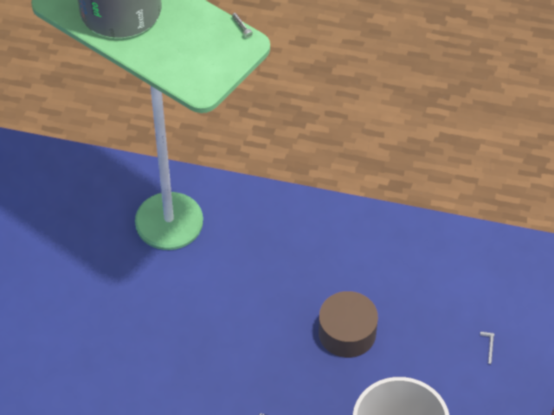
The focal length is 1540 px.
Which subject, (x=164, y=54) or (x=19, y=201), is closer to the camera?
(x=164, y=54)

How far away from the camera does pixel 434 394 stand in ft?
4.137

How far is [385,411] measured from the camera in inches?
51.09

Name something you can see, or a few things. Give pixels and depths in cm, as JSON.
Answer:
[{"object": "cap", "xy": [348, 324], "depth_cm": 136.5}]

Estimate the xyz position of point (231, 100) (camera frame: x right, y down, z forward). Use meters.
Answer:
(-0.071, -0.168, 2.413)

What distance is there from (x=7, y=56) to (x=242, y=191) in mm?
1083

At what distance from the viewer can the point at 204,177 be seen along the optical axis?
1.493 metres

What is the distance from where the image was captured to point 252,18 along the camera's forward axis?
98.88 inches

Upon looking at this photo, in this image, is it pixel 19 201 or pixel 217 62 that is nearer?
pixel 217 62

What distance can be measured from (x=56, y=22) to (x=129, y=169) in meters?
0.294

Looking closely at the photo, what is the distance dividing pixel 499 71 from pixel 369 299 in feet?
3.747

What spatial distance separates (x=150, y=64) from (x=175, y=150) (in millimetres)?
1155

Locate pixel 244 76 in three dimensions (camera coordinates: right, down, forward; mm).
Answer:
(-25, -103, 1202)

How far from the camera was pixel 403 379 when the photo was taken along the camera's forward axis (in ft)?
4.164

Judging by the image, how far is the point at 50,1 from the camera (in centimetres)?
124.2

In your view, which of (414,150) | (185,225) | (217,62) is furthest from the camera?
(414,150)

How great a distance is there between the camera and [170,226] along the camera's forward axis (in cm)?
145.1

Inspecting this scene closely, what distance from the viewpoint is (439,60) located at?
2.461 meters
